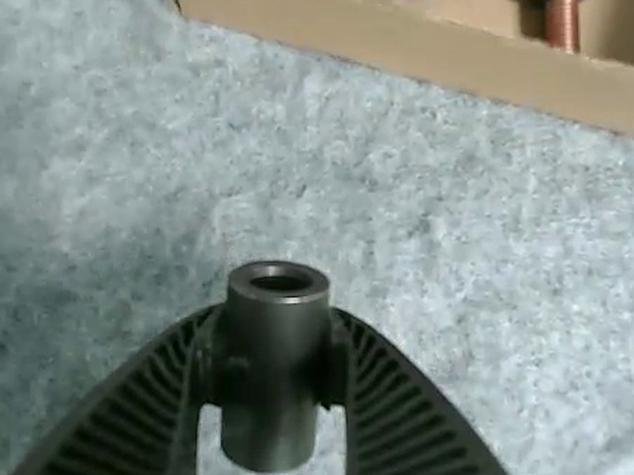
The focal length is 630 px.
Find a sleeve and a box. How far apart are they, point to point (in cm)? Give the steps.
Sleeve: at (271, 408), depth: about 11.2 cm
Box: at (405, 31), depth: about 15.7 cm
Offset in the image plane: about 8.6 cm
Depth offset = 15.7 - 11.2 = 4.5 cm
Straight-line distance = sqrt(offset in the image plane^2 + depth offset^2) = sqrt(8.6^2 + 4.5^2) = 9.7 cm
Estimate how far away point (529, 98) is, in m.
0.173
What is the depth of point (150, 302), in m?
0.166
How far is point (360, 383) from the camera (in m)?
0.104
